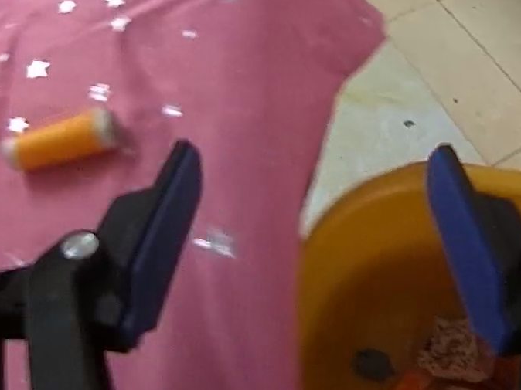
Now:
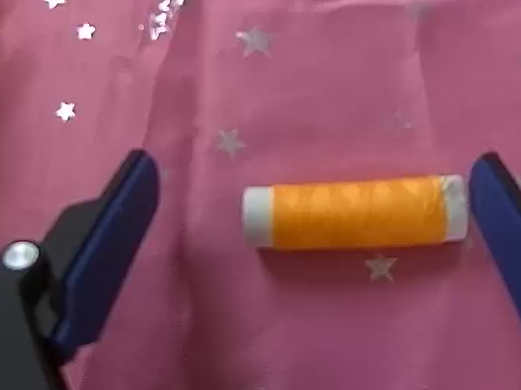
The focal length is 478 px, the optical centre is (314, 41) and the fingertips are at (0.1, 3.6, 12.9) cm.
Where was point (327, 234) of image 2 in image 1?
[42, 152]
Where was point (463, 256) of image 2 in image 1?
[120, 156]
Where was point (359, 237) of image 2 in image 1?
[56, 151]
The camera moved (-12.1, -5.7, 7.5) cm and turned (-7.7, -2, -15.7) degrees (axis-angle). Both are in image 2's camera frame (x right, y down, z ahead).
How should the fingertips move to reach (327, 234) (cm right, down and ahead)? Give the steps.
In image 1: (42, 152)
Lens distortion: too large to triangulate
Depth ≈ 11.2 cm
Right of the camera ≈ 0.3 cm
Down from the camera ≈ 4.8 cm
Offset = (right, down, depth) - fingertips = (0.3, 4.8, 11.2) - (0.1, 3.6, 12.9) = (0.2, 1.2, -1.7) cm
If I closed now, would that point be between the fingertips? yes
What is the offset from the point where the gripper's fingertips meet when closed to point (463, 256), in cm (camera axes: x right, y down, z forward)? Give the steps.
In image 1: (120, 156)
Lens distortion: too large to triangulate
Depth ≈ 11.8 cm
Right of the camera ≈ 4.1 cm
Down from the camera ≈ 6.0 cm
Offset = (right, down, depth) - fingertips = (4.1, 6.0, 11.8) - (0.1, 3.6, 12.9) = (4.0, 2.4, -1.1) cm
If I closed now, would that point be between the fingertips? no
